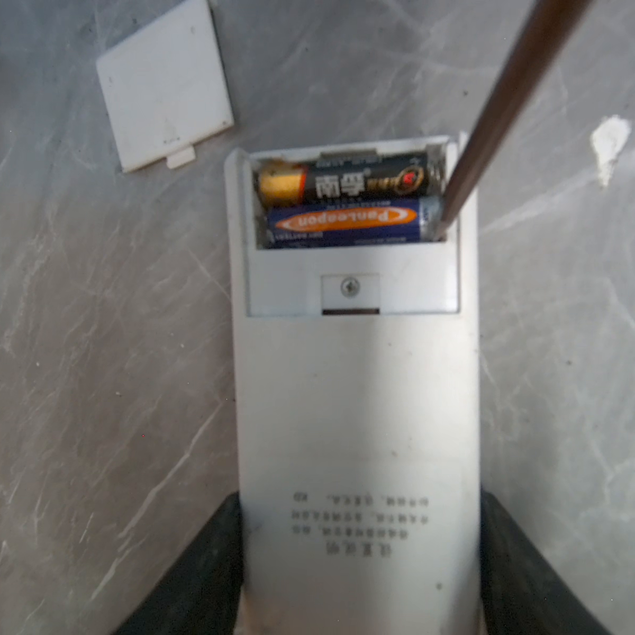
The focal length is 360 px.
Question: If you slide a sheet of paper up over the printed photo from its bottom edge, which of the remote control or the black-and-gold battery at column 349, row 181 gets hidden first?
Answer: the remote control

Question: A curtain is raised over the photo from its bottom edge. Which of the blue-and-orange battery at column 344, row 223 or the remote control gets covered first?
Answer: the remote control

